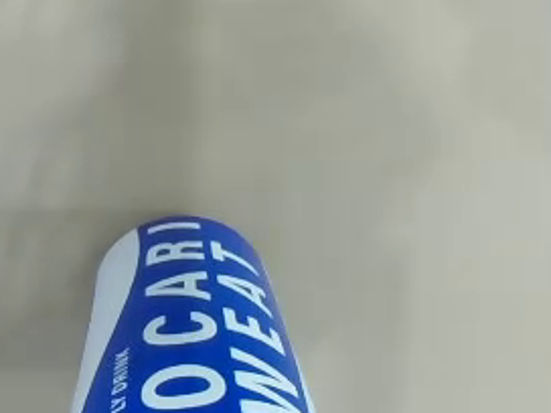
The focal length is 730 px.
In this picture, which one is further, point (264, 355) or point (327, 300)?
point (327, 300)

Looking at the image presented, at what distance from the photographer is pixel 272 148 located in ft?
0.691

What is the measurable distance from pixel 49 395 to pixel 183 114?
9.8 cm

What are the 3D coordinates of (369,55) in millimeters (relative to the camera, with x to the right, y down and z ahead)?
(28, -43, 208)

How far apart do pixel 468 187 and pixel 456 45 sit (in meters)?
0.044

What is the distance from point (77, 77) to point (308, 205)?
2.99 inches

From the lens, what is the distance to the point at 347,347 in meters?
0.233

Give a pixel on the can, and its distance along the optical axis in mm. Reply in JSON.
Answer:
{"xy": [205, 409], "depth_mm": 112}

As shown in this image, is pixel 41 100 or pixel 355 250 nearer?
pixel 41 100

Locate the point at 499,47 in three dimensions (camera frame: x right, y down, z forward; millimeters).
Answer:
(68, -49, 214)

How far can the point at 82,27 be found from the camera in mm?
191

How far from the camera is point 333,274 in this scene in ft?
0.738

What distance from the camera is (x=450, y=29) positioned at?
21.0 centimetres

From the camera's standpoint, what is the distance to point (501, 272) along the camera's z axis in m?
0.235

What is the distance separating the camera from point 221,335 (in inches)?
5.34

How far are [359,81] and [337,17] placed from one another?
20 millimetres

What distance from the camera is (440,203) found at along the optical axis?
0.737 feet
